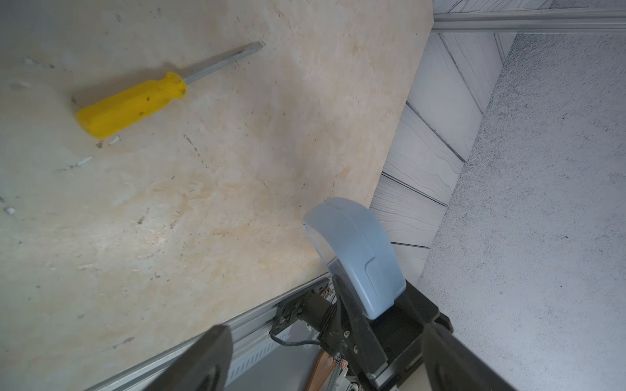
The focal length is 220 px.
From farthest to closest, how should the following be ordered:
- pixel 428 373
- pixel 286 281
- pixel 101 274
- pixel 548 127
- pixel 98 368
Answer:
pixel 548 127 > pixel 286 281 > pixel 98 368 > pixel 101 274 > pixel 428 373

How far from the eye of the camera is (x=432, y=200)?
2.220 ft

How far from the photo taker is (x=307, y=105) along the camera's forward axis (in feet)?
1.03

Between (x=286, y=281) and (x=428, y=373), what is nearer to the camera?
(x=428, y=373)

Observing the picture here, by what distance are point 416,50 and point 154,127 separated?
0.67 m

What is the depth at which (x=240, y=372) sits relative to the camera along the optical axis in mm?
398

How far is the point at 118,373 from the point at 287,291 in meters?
0.28

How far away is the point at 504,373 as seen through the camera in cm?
59.6

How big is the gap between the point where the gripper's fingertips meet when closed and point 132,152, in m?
0.18

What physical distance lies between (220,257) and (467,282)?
27.29 inches

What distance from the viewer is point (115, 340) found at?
0.666 feet

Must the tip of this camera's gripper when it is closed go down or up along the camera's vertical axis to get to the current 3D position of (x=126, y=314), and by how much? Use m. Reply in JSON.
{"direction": "down", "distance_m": 0.044}

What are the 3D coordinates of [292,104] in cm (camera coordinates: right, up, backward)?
(-3.5, 12.5, -28.8)

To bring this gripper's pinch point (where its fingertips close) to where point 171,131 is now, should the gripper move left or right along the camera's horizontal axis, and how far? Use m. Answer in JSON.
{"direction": "left", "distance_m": 0.124}

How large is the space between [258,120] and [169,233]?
145mm

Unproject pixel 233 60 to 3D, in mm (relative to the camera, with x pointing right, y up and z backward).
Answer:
(-80, 128, -205)

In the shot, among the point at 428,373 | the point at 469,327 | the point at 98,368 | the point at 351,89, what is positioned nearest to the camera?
the point at 428,373

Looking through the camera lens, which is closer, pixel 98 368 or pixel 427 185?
pixel 98 368

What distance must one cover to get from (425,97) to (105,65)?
72.2cm

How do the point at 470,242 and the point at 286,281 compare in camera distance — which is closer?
the point at 286,281

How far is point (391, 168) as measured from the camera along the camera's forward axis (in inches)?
27.86

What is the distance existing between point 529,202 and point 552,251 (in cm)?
12.6

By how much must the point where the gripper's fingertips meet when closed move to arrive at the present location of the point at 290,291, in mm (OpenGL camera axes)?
(-60, -120, -369)

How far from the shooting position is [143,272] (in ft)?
0.67

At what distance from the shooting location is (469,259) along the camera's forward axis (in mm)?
649

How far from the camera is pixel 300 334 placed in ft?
1.87

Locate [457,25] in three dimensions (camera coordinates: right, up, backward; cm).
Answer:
(37.3, 45.6, -59.0)
